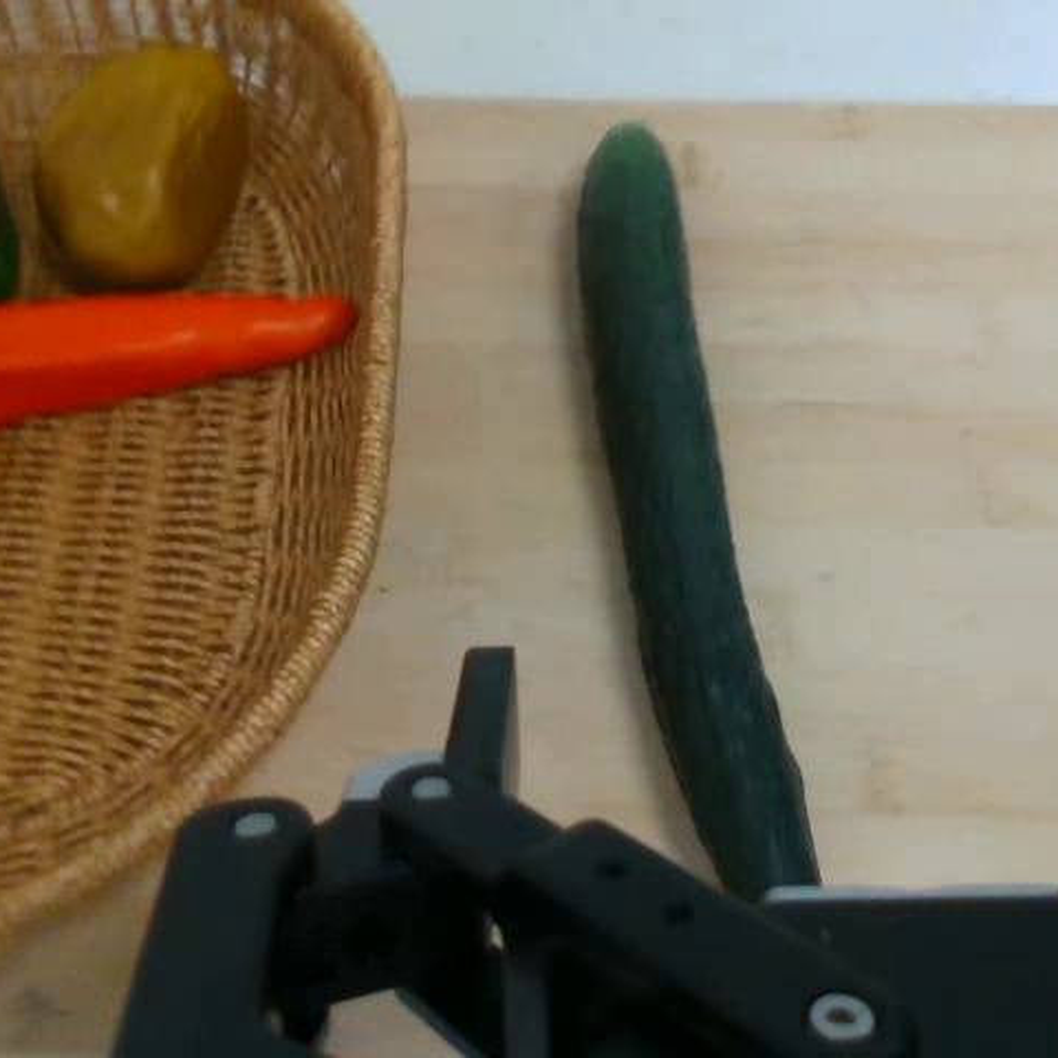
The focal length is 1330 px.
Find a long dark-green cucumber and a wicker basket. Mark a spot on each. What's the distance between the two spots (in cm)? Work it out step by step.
Long dark-green cucumber: at (682, 532), depth ≈ 40.3 cm
Wicker basket: at (124, 728), depth ≈ 39.7 cm
Offset in the image plane ≈ 17.5 cm
Depth offset = 40.3 - 39.7 = 0.6 cm
Distance = sqrt(offset in the image plane^2 + depth offset^2) = sqrt(17.5^2 + 0.6^2) = 17.5 cm
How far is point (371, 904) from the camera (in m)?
0.129
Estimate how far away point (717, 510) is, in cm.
40.9
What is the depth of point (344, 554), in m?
0.347
